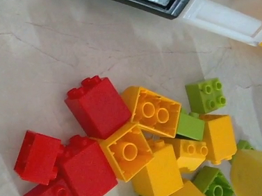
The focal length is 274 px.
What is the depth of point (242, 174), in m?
0.087
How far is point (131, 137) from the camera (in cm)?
21.1
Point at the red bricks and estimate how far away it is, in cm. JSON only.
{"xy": [82, 162], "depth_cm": 19.7}
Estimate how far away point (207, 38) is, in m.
0.319
